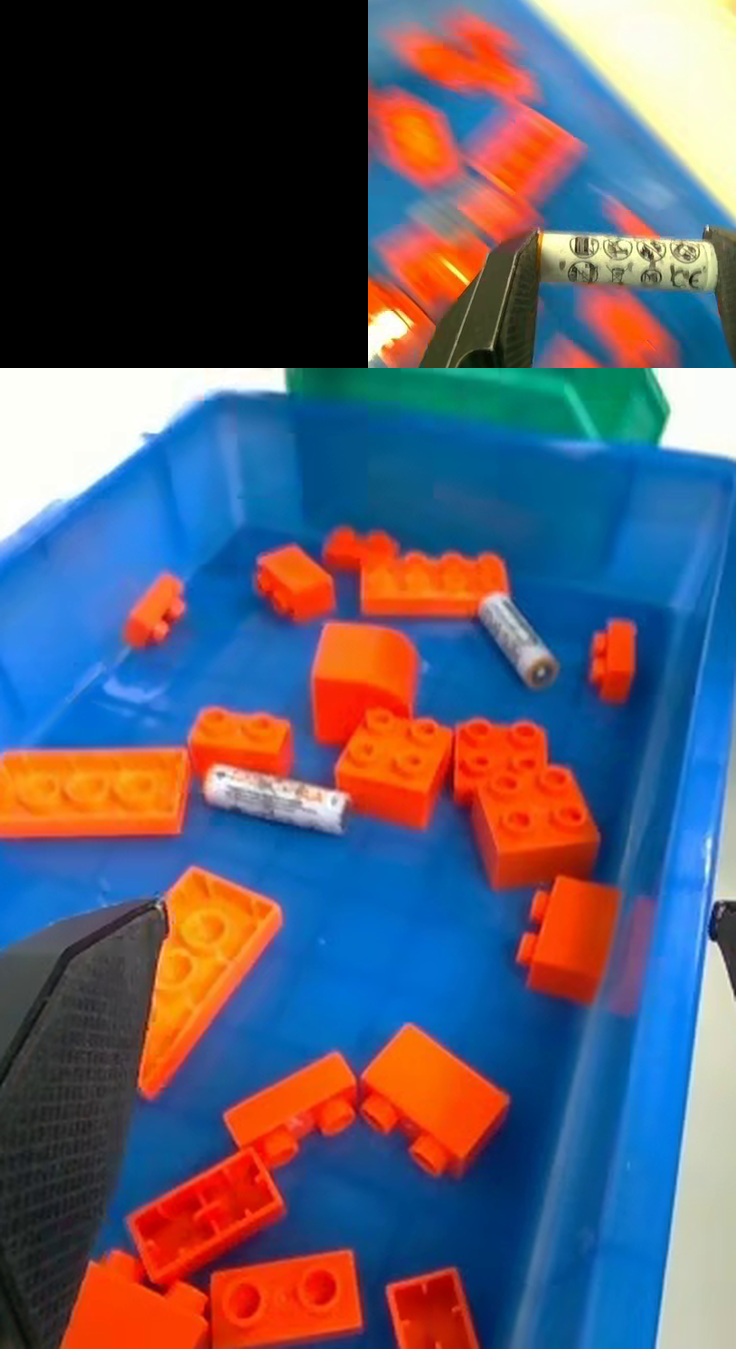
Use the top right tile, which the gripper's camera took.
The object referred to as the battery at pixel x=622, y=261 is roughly 4.6 centimetres long.
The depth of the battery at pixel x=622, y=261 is 9.2 centimetres.
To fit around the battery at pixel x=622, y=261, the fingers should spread 1.3 centimetres.
